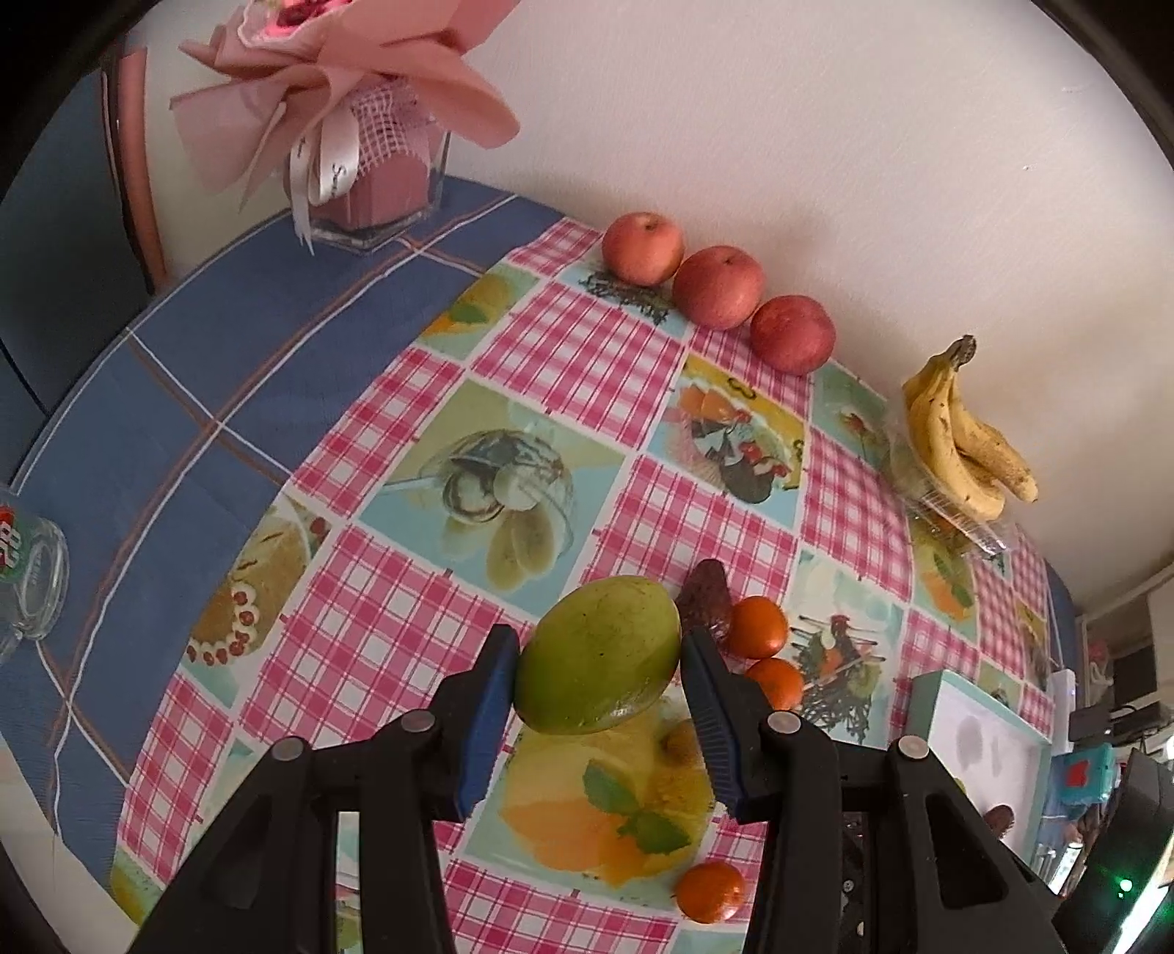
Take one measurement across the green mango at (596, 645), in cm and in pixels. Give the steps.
Real size ≈ 3.8 cm
Endpoints: (596, 580), (596, 732)
Apparent size = 732 − 580 = 152 px
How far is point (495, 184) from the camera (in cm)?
39.0
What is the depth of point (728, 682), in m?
0.09
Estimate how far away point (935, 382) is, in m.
0.28
